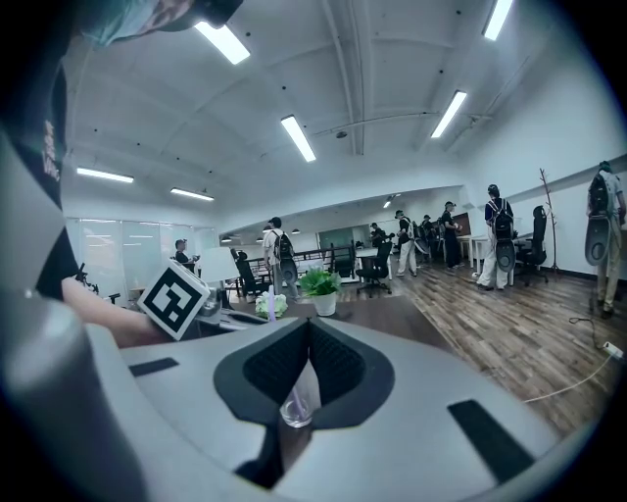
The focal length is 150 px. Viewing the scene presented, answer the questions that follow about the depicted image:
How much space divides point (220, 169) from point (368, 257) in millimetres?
4569

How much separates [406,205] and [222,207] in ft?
21.135

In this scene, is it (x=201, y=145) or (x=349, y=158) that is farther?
(x=349, y=158)

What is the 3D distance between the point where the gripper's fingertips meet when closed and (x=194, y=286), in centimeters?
12.4

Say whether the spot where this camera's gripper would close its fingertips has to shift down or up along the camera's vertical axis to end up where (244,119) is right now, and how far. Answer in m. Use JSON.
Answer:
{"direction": "up", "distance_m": 2.560}

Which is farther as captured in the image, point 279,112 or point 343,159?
point 343,159

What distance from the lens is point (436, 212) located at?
153.34 inches

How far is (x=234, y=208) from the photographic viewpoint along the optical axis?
464.5 centimetres

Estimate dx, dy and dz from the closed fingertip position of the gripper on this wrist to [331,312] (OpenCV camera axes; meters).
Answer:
(0.081, 0.215, 0.481)

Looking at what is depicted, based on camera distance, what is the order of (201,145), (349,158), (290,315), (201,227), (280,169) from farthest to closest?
(201,227) > (280,169) > (349,158) > (201,145) > (290,315)

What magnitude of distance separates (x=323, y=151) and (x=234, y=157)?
2.326 metres

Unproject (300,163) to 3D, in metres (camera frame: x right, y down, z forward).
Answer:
(-0.390, -2.419, 3.875)

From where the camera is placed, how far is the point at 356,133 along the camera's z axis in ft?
9.041

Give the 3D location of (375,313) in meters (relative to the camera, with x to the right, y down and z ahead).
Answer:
(0.240, 0.253, 0.524)

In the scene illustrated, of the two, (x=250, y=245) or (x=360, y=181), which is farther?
(x=250, y=245)

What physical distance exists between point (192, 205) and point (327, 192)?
14.656 feet

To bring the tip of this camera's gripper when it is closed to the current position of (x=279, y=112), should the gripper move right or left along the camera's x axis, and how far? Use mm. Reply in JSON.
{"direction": "left", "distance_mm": 643}

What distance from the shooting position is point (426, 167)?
3014mm

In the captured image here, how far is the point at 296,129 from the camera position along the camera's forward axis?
1.826m

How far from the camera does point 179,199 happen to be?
142.96 inches

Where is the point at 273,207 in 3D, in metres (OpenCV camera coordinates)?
(-1.202, -1.220, 4.264)

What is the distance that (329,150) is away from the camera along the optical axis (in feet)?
11.272

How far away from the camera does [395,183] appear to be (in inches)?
130.77

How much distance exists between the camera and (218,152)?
2.886m

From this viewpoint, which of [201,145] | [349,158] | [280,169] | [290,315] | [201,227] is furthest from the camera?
[201,227]

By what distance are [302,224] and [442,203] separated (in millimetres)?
4597

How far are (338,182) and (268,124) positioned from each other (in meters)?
2.181
